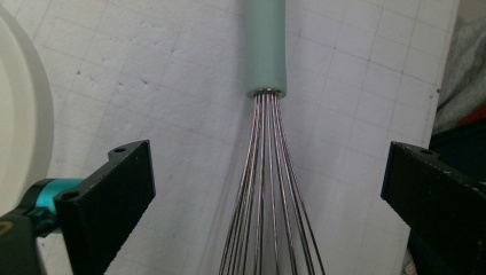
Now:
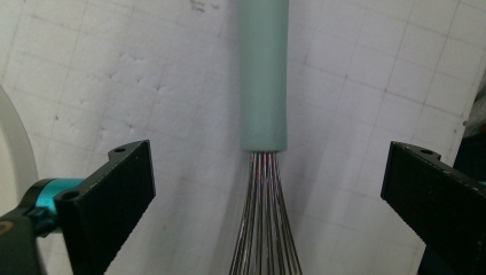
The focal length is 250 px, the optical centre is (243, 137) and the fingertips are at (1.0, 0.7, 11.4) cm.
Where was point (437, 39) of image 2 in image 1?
[407, 22]
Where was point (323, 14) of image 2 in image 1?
out of view
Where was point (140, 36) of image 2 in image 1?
[160, 8]
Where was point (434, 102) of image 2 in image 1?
[411, 72]
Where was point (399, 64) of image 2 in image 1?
[378, 40]
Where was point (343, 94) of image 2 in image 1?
[333, 62]
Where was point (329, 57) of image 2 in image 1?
[320, 32]
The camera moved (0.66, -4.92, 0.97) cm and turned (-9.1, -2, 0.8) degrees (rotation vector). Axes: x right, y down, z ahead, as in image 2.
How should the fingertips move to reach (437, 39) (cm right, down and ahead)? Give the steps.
Match in image 1: (407, 22)
Lens distortion: small
Without the rotation = (407, 22) rotated by (9.1, 2, -0.8) degrees = (434, -37)
Parallax in y = -37 - 39 = -76 px
Pixels from centre = -37 - 137 = -174 px
Depth = (focal length × move down - pixels from centre × move ahead) / parallax = (250 × (-4.92) - (-174) × 0.97) / (-76) = (-1230 - (-168.78)) / (-76) = -1061.22 / (-76) = 14.0 cm
Right of the camera = (x - centre x) × depth / focal length = (437 - 243) × 14.0 / 250 = 10.9 cm
Down from the camera = (y - centre y) × depth / focal length = (39 - 137) × 14.0 / 250 = -5.5 cm
From the fingertips = (right, down, depth) - fingertips = (10.9, -5.5, 14.0) - (1.0, 0.7, 11.4) = (9.9, -6.2, 2.6) cm
Between the fingers? no
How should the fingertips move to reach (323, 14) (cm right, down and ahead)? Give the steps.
Match in image 1: out of view, so can't triangulate
Depth ≈ 13.4 cm
Right of the camera ≈ 4.4 cm
Down from the camera ≈ -6.7 cm
From the fingertips = (right, down, depth) - fingertips = (4.4, -6.7, 13.4) - (1.0, 0.7, 11.4) = (3.4, -7.4, 2.0) cm
Between the fingers? no
